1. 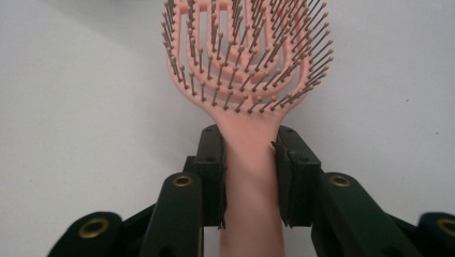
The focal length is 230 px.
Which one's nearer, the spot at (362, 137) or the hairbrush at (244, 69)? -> the hairbrush at (244, 69)
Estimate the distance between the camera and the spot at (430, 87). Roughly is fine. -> approximately 16 centimeters
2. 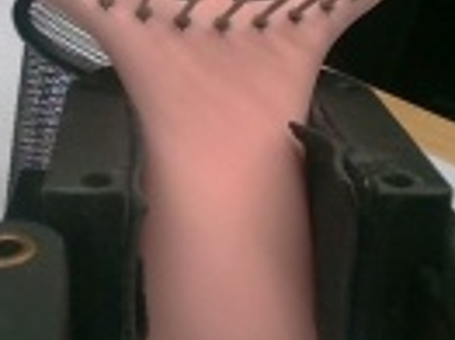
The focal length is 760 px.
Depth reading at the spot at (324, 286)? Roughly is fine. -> approximately 9 centimeters
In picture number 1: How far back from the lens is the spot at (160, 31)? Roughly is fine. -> approximately 19 centimeters
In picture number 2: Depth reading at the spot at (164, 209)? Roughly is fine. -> approximately 9 centimeters
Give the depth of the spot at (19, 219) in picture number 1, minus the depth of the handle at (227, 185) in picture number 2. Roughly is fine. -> 4 centimeters
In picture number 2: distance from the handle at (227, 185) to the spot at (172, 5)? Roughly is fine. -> approximately 2 centimeters
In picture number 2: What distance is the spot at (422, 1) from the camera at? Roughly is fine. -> approximately 172 centimeters
